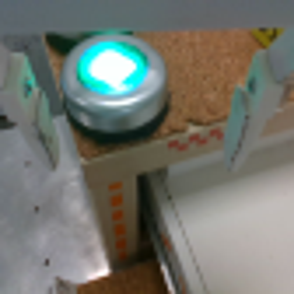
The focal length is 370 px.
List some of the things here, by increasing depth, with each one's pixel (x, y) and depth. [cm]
silver round push light: [110, 82]; 22.3 cm
yellow black object: [264, 36]; 28.9 cm

